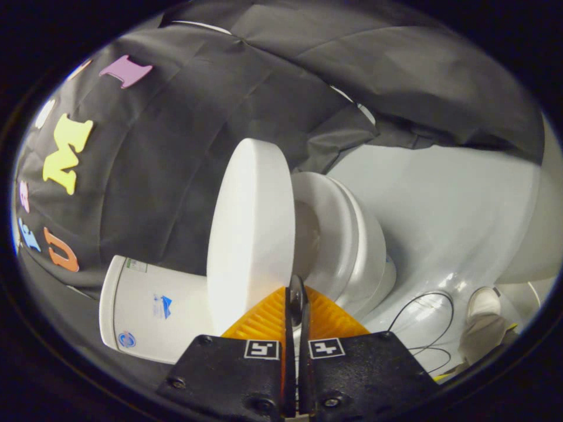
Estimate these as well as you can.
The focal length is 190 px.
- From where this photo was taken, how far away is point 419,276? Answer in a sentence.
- The camera is 41.0 centimeters from point 419,276.
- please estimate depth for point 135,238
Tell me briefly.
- About 78.6 centimeters.
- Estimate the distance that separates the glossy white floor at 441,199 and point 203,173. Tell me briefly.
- 97.9 centimeters or so.
